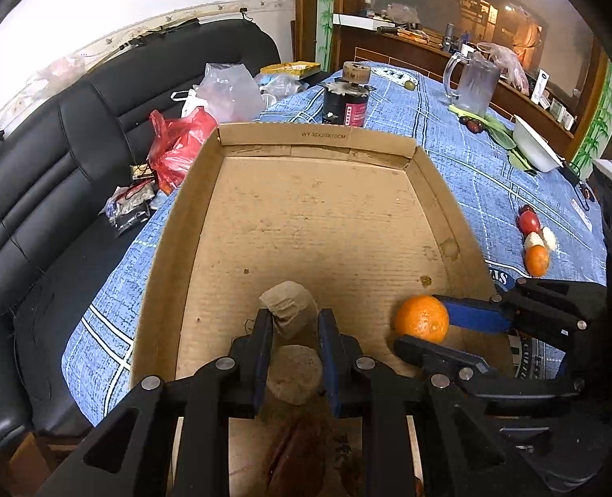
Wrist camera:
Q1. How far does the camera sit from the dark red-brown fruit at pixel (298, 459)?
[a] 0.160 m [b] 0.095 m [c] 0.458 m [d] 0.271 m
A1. b

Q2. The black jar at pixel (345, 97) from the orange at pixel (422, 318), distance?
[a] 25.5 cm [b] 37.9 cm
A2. a

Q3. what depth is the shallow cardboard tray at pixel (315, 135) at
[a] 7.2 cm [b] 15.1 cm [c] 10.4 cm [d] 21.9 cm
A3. d

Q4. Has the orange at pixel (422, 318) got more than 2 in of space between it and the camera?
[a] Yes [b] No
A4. a

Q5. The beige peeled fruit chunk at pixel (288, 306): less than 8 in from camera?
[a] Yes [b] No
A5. a

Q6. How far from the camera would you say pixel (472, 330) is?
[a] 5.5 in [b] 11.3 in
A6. a

